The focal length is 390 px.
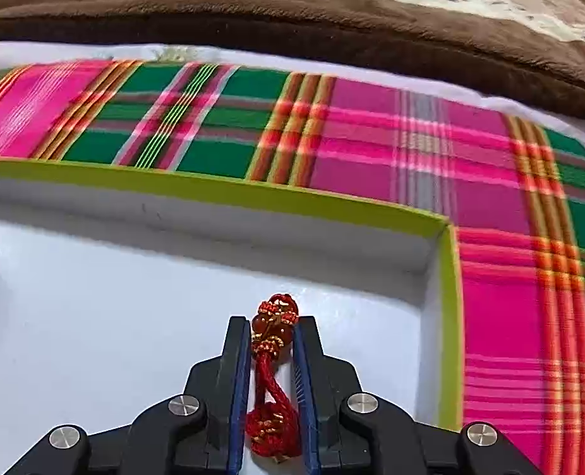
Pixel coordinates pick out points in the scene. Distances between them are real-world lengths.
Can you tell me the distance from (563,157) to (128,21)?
431 millimetres

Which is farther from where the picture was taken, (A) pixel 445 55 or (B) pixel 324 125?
(A) pixel 445 55

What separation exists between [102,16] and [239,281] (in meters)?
0.41

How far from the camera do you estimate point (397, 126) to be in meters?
0.21

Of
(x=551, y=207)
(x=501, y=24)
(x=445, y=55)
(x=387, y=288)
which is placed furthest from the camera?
(x=501, y=24)

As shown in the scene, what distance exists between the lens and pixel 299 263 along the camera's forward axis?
0.493 feet

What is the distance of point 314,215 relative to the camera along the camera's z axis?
13.9 centimetres

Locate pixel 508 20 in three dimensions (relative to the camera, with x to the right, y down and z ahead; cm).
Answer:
(34.1, -33.2, 46.6)

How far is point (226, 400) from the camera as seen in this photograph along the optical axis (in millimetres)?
78

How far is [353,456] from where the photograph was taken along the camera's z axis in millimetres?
66

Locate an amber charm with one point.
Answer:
(266, 379)

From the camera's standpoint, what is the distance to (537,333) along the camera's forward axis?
0.13 meters

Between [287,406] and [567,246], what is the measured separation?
152mm

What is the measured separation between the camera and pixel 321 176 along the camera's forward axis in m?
0.18

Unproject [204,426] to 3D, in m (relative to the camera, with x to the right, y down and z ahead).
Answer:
(-0.018, 0.039, 0.071)

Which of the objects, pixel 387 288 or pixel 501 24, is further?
pixel 501 24

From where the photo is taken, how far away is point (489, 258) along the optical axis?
15.6 centimetres

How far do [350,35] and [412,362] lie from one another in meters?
0.30
